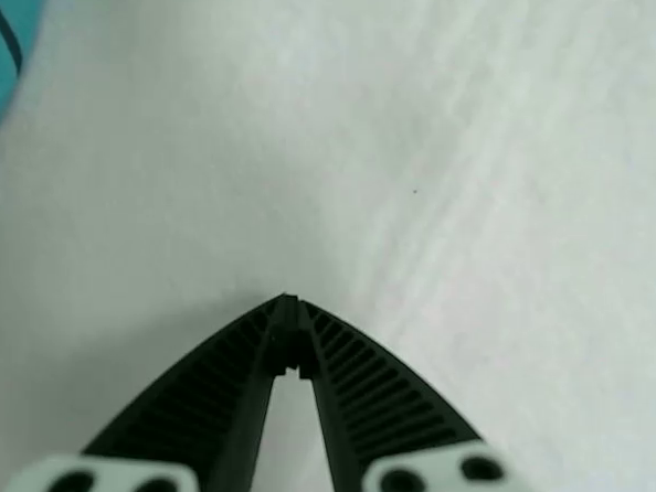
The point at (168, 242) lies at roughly 136 millimetres from the camera.
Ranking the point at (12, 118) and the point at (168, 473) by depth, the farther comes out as the point at (12, 118).
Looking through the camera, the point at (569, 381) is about 127 millimetres away.
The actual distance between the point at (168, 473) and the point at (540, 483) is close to 101 millimetres.
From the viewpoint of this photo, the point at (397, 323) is 131 millimetres away.
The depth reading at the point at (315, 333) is 112 millimetres.
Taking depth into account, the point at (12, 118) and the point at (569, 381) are 164 millimetres apart.
